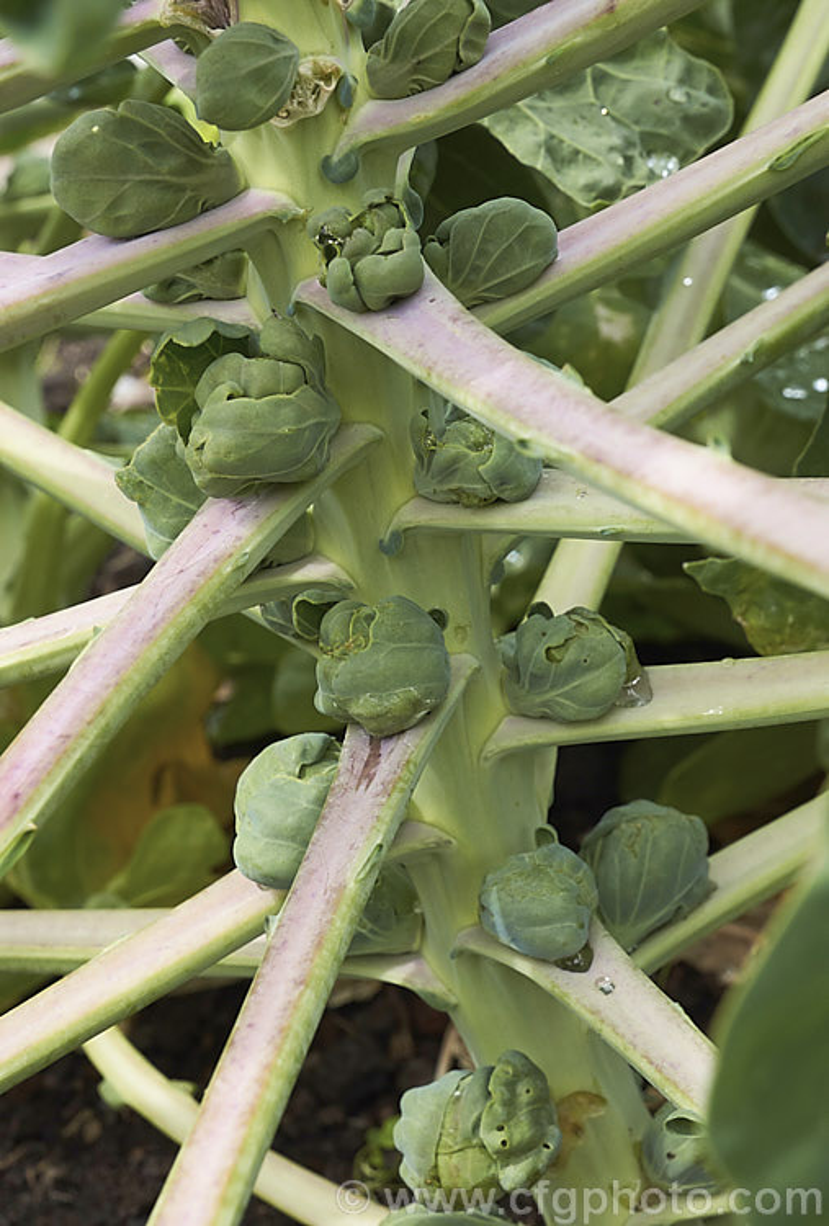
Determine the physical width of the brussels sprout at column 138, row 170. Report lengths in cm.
2.9 centimetres
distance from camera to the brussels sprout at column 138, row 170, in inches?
Roughly 17.5 inches.
